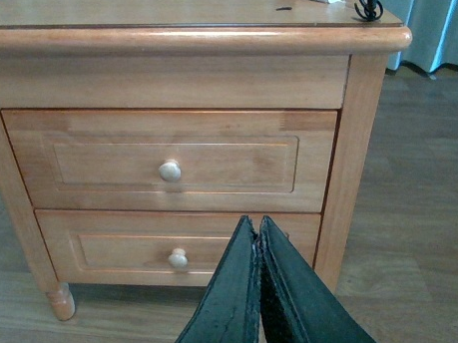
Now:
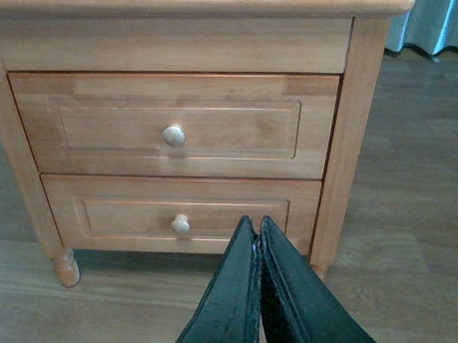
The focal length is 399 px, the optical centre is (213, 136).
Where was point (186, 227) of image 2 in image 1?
[183, 261]
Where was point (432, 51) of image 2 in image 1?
[429, 69]
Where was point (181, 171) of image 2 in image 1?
[177, 205]
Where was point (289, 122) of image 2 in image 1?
[287, 156]
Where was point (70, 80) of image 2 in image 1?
[64, 117]
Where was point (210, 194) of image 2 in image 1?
[207, 228]
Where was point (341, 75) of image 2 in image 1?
[339, 110]
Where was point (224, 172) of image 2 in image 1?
[221, 207]
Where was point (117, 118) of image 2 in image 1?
[112, 153]
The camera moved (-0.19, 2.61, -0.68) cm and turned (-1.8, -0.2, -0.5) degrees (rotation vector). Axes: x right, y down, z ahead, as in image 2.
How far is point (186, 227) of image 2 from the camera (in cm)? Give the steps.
Same point in image 1: (183, 261)
Lens distortion: small
With the camera's turn undone = (183, 261) rotated by (1.8, 0.2, 0.5) degrees = (184, 247)
Parallax in y = 247 - 227 = 20 px
Pixels from centre = 247 - 136 = 111 px
Depth = (focal length · move down - pixels from centre · move ahead) / parallax = (399 · 2.61 - 111 · (-0.68)) / 20 = (1041.39 - (-75.48)) / 20 = 1116.87 / 20 = 55.8 cm
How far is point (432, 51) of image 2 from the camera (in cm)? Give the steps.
Same point in image 1: (429, 69)
Lens distortion: small
With the camera's turn undone = (429, 69) rotated by (1.8, 0.2, 0.5) degrees = (433, 58)
Parallax in y = 58 - 51 = 7 px, too small to triangulate
Depth ≈ 146.4 cm
